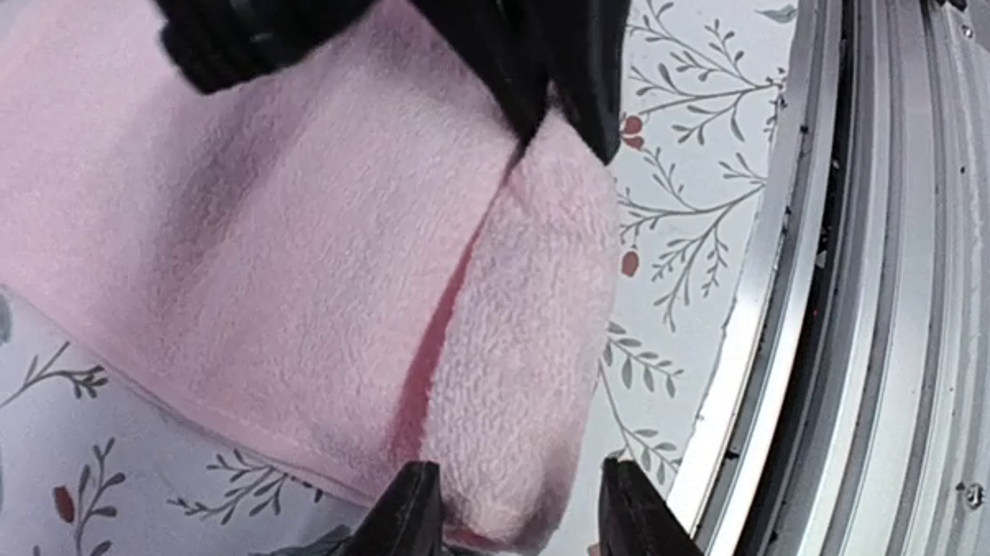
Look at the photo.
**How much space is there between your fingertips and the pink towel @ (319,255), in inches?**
Close to 3.5 inches.

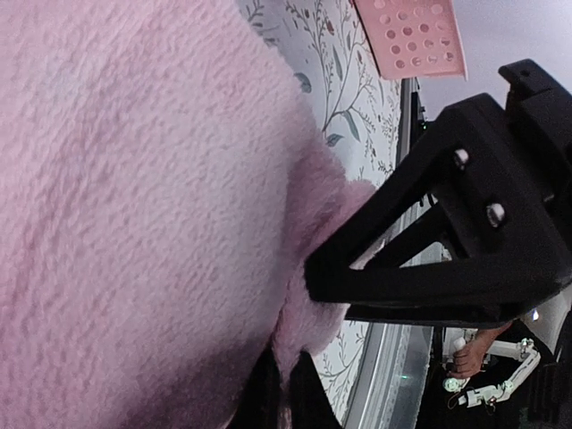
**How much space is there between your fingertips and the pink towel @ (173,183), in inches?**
Close to 2.7 inches.

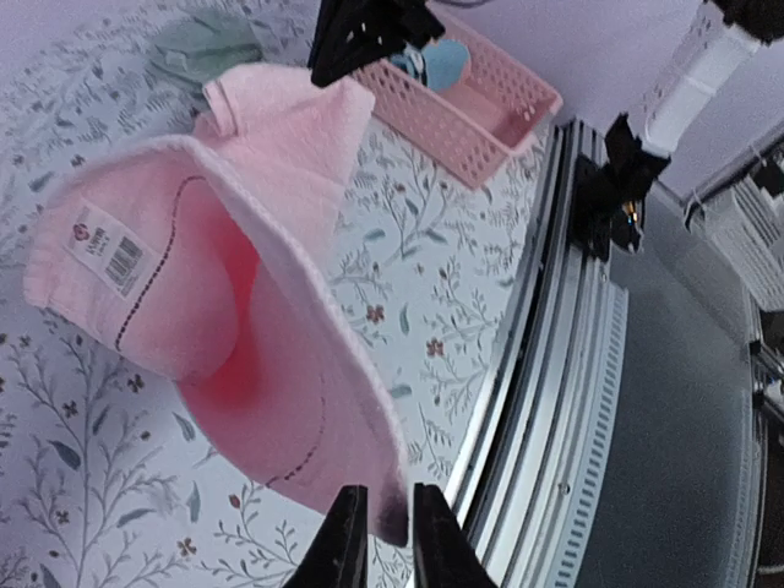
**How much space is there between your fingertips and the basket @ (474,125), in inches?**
Close to 15.7 inches.

